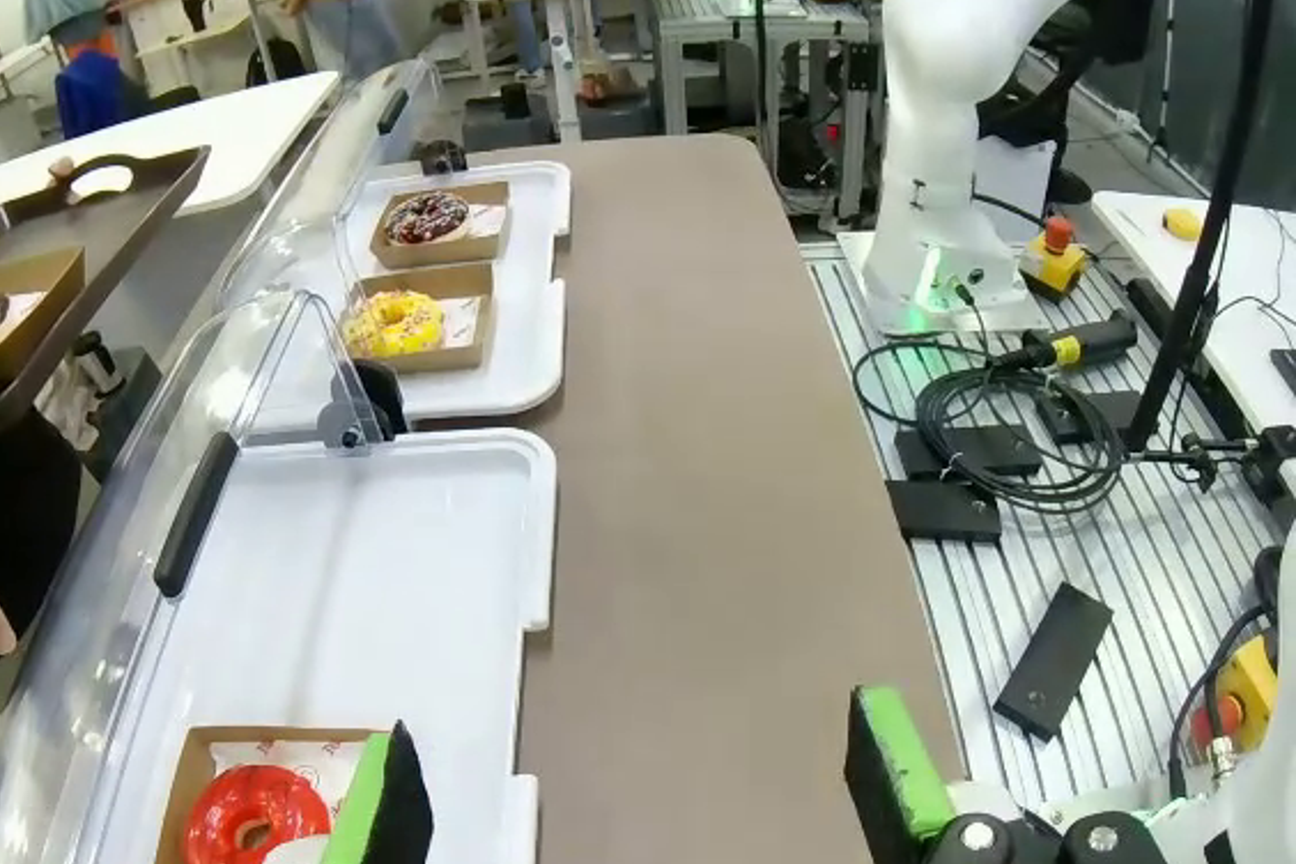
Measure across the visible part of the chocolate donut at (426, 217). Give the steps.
Real span ≈ 9.0 cm
Edges: (387, 230), (466, 204)
Apparent span = √((466 − 387)² + (230 − 204)²) = 83 px
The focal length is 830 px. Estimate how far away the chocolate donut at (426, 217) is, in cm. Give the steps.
Distance = focal length × real span ÷ apparent span = 830 × 9.0 ÷ 83 = 90.0 cm
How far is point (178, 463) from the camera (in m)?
0.41
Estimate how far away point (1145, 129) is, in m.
2.67
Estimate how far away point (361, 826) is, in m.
0.11
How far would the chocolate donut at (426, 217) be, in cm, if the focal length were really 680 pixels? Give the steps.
Distance = focal length × real span ÷ apparent span = 680 × 9.0 ÷ 83 = 73.7 cm
